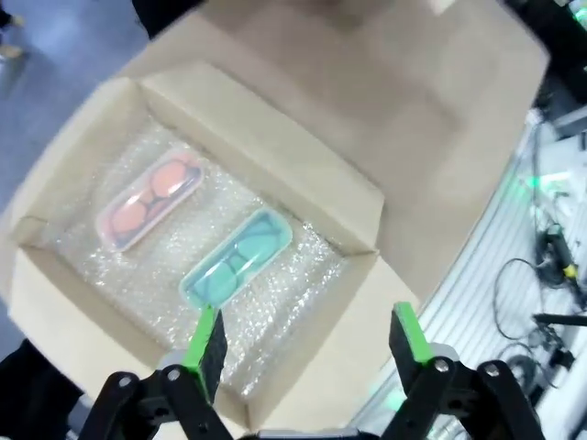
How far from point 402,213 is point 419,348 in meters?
0.403

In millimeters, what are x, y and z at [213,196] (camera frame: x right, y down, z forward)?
(-108, -38, 441)

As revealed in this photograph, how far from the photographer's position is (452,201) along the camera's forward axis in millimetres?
501

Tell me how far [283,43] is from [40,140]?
142.2cm

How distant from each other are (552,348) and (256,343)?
82.4 cm

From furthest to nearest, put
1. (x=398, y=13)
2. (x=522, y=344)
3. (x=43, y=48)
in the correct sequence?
(x=43, y=48), (x=522, y=344), (x=398, y=13)

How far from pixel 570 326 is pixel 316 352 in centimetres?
85.8

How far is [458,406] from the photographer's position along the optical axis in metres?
0.089

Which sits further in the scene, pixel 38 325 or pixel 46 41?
pixel 46 41

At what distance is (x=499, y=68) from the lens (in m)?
0.565

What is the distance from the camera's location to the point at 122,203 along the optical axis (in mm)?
417

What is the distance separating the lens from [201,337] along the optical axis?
0.380 feet

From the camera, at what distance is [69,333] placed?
305 millimetres

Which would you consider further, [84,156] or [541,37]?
[541,37]

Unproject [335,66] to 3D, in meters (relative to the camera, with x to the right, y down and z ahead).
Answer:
(0.066, -0.249, 0.482)

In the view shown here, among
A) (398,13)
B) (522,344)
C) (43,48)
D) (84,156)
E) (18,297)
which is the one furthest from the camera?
(43,48)

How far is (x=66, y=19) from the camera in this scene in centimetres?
130.6

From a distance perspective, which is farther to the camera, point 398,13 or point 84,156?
point 398,13

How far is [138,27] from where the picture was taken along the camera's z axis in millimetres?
1360

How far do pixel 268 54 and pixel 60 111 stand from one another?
1379 mm

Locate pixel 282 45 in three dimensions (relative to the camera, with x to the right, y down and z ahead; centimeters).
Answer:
(-1.7, -28.0, 46.8)

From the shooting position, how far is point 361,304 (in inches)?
13.62

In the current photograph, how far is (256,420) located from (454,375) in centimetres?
30.2
